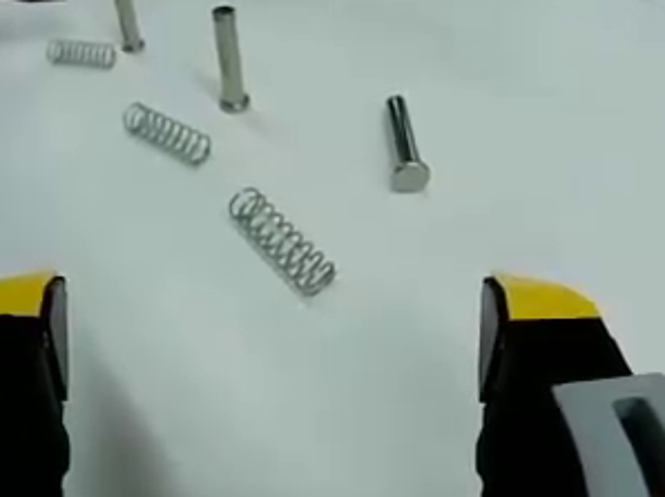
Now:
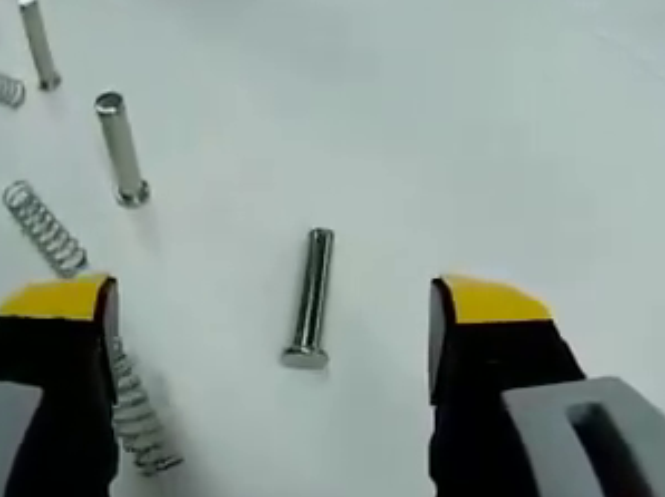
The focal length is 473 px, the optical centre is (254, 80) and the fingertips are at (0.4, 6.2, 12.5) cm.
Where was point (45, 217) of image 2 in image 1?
[167, 125]
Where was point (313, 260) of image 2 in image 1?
[396, 114]
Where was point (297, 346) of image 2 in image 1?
[405, 163]
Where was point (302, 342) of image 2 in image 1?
[408, 159]
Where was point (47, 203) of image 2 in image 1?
[167, 114]
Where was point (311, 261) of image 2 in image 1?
[395, 115]
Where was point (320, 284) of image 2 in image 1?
[406, 127]
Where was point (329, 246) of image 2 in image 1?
[404, 106]
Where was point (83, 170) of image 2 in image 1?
[187, 95]
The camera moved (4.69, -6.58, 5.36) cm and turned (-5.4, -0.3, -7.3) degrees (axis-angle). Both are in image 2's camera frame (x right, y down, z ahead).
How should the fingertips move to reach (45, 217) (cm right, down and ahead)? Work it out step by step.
Same point in image 1: (167, 125)
Lens distortion: too large to triangulate
Estimated depth ≈ 19.4 cm
Right of the camera ≈ -9.5 cm
Down from the camera ≈ 6.2 cm
Offset = (right, down, depth) - fingertips = (-9.5, 6.2, 19.4) - (0.4, 6.2, 12.5) = (-9.9, 0.0, 6.9) cm
Between the fingers? no
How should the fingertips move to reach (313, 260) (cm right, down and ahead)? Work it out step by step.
Same point in image 1: (396, 114)
Lens distortion: small
Without the rotation = (396, 114) rotated by (5.4, 0.3, 7.3) degrees = (395, 87)
Parallax in y = 87 - 260 = -173 px
Pixels from centre = 87 - 80 = 7 px
Depth = (focal length * move down - pixels from centre * move ahead) / parallax = (473 * (-6.58) - 7 * 5.36) / (-173) = (-3112.34 - 37.52) / (-173) = -3149.86 / (-173) = 18.2 cm
Right of the camera ≈ 2.4 cm
Down from the camera ≈ 7.3 cm
Offset = (right, down, depth) - fingertips = (2.4, 7.3, 18.2) - (0.4, 6.2, 12.5) = (2.0, 1.1, 5.7) cm
Between the fingers? no
